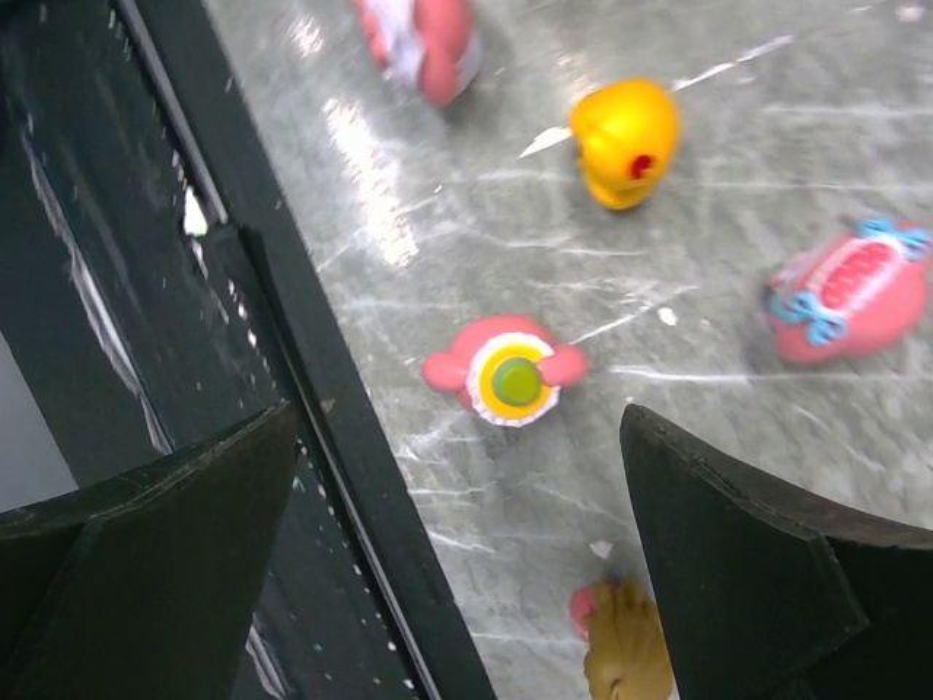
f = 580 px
- Should the hand be moved left or right to match up with the pink toy at (x=843, y=299)?
A) left
B) right
- B
- The red toy at (x=423, y=40), relative to the gripper: left side or right side?
A) left
B) right
- A
- For alignment with the yellow toy at (x=623, y=124), is a left correction of the hand required?
A) Yes
B) No
- B
